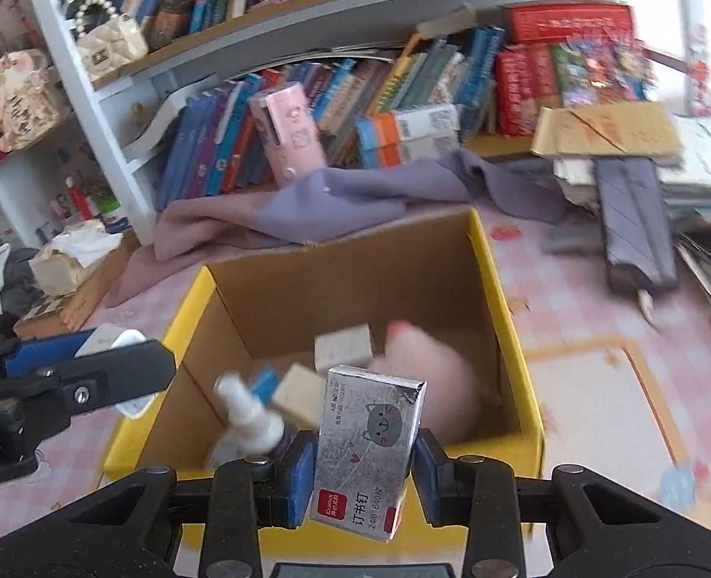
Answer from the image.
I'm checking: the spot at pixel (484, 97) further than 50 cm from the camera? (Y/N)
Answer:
Y
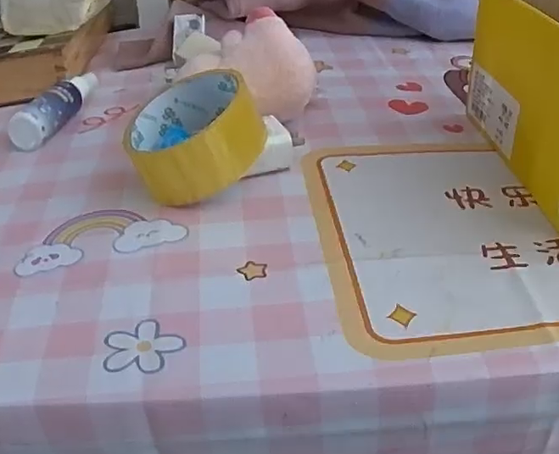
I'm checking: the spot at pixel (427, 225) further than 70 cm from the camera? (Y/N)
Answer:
N
